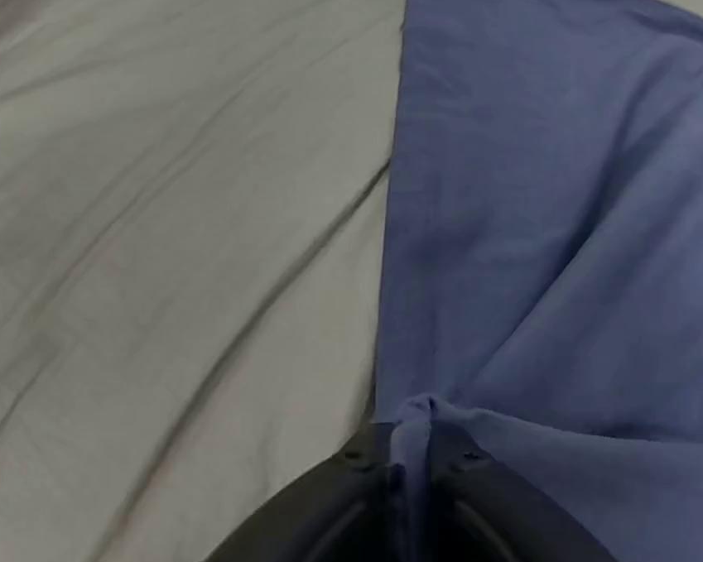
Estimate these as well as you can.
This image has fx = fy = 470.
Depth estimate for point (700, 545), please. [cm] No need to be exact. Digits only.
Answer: 12
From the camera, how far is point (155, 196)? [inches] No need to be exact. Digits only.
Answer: 7
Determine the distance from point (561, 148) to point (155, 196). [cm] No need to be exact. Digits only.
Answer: 19
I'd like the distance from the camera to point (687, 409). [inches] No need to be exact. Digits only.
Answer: 6
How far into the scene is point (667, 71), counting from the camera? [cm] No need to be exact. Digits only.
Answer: 26
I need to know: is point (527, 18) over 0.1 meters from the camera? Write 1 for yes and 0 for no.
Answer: 1
